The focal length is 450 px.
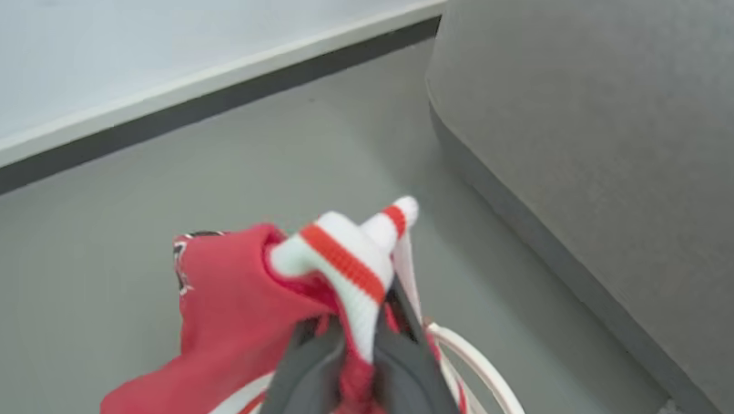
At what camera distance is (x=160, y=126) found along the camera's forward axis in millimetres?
582

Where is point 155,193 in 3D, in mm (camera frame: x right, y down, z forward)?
(-264, -17, 544)

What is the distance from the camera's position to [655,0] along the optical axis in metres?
0.317

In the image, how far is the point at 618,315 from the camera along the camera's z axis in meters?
0.427

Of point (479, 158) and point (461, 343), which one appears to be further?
point (479, 158)

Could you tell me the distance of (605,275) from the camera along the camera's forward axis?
0.411 metres

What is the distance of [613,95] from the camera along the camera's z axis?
0.344 m

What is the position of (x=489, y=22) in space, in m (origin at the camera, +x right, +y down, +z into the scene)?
(0.110, -0.165, 0.415)

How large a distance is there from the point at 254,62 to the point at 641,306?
0.522m

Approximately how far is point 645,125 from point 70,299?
1.831ft

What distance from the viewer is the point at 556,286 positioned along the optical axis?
1.778ft

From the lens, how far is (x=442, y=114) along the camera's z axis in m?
0.515

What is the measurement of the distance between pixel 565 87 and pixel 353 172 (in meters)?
0.296

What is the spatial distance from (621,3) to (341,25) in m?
0.410

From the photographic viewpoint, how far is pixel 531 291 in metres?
0.535

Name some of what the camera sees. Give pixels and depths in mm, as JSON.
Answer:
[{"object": "wall", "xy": [38, 3], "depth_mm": 409}]

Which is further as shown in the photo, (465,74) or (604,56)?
(465,74)

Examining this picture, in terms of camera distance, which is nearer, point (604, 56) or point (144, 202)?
point (604, 56)
